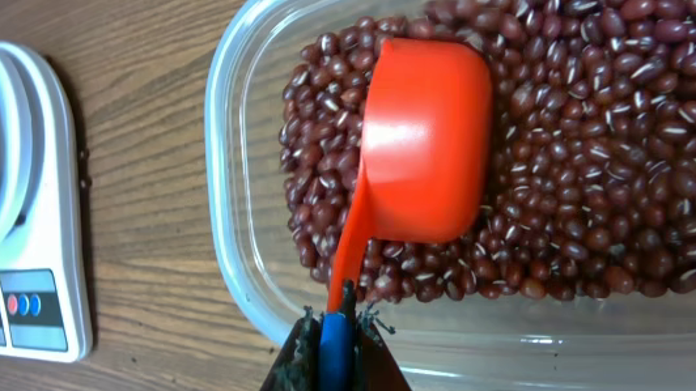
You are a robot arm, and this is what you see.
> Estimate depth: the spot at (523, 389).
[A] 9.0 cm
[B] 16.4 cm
B
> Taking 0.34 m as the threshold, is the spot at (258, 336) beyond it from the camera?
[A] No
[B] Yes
A
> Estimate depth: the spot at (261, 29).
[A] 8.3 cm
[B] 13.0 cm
B
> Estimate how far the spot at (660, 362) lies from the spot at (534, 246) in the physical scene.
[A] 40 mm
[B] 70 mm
B
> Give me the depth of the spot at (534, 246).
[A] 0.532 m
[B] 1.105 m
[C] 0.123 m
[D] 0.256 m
C
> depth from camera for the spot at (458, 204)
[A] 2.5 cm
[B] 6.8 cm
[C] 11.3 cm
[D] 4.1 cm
C
